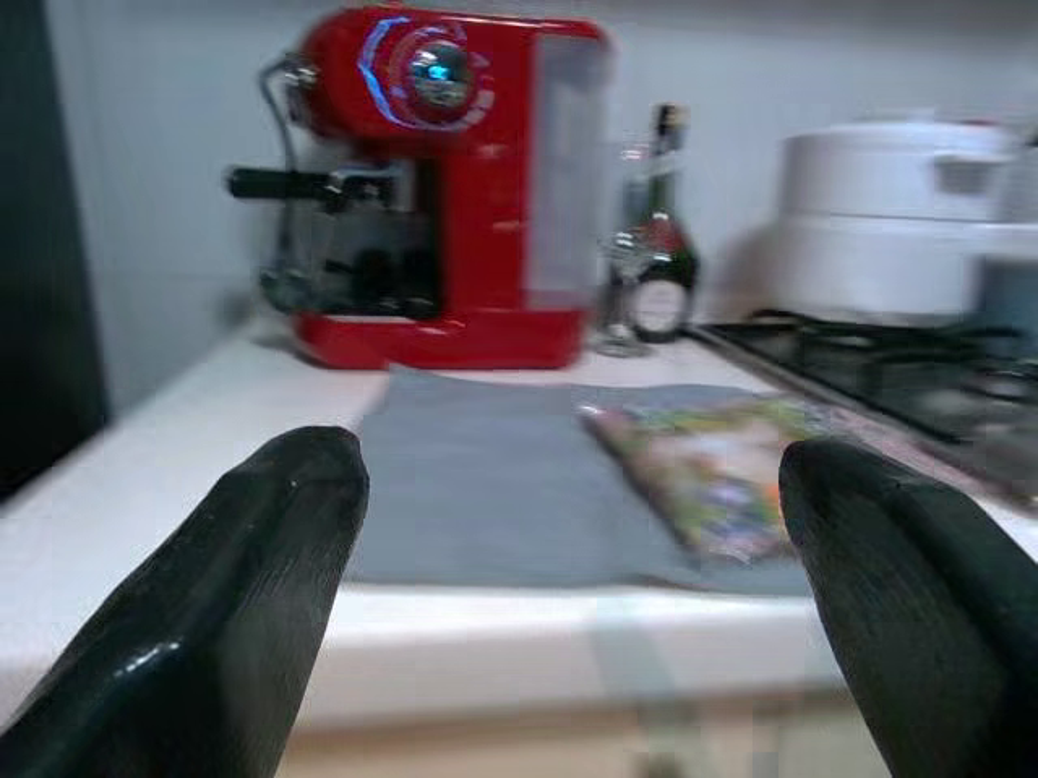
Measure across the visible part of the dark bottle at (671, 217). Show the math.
True span ≈ 23.3 cm
Edges: (656, 343), (684, 111)
Span in pixels = √((684 - 656)² + (343 - 111)²) = 234 px
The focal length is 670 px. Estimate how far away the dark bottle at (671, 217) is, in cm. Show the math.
Distance = focal length · true span / span in pixels = 670 · 23.3 / 234 = 66.7 cm
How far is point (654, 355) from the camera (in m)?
0.646
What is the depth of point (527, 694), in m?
0.250
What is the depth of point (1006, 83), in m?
0.834
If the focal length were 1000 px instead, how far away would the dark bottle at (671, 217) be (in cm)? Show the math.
Distance = focal length · true span / span in pixels = 1000 · 23.3 / 234 = 99.6 cm
